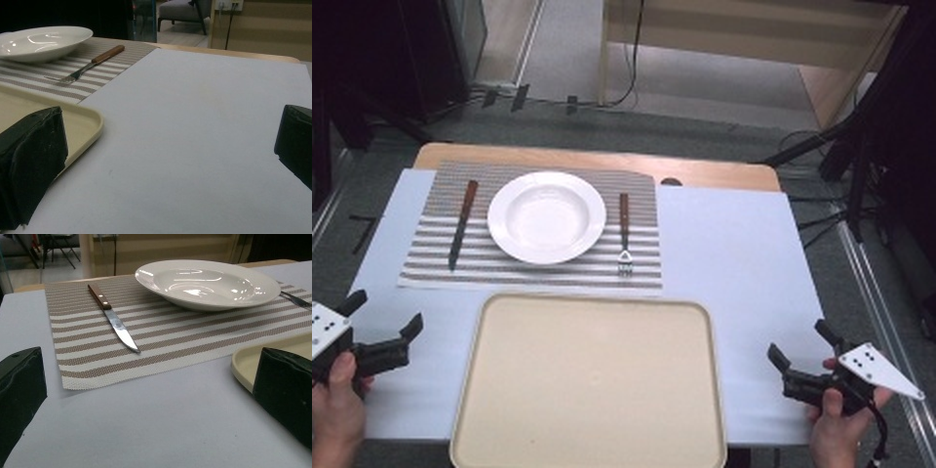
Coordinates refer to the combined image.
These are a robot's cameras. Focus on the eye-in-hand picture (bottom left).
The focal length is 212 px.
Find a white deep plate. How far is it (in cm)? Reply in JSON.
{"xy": [208, 283], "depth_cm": 38.2}
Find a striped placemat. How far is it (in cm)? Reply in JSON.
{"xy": [86, 336], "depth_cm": 25.2}
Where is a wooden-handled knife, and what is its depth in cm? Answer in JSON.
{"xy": [113, 317], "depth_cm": 28.6}
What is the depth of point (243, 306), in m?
0.25
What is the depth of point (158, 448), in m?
0.14
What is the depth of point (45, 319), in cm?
28.8
